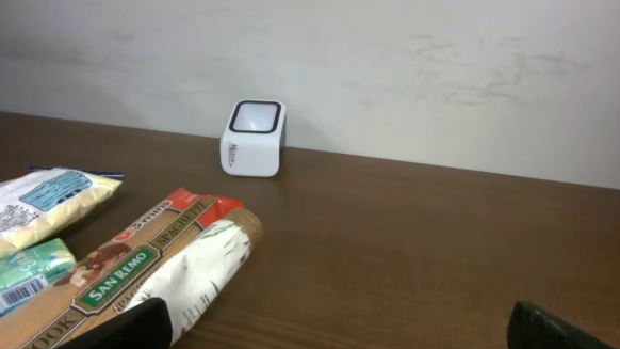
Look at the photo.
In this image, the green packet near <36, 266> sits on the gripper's left.
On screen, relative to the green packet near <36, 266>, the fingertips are lower.
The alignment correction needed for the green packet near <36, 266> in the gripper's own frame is 26.5 centimetres to the left and 11.3 centimetres down.
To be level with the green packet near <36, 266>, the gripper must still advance 17.2 centimetres.
